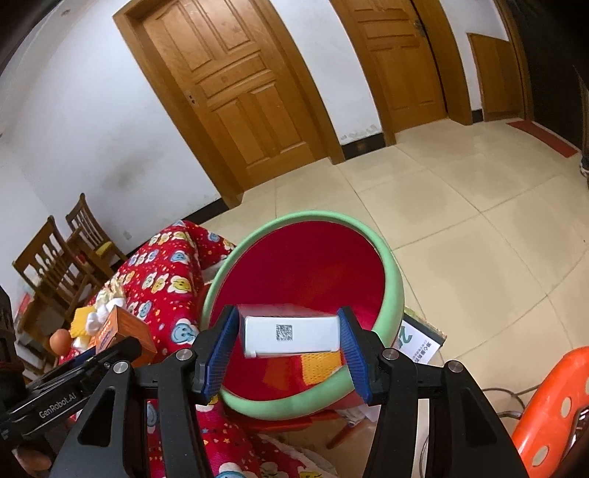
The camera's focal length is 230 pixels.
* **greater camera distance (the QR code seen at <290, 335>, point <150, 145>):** Point <150, 145>.
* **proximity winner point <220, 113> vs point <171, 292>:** Point <171, 292>.
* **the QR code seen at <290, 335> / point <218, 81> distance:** 181.8 centimetres.
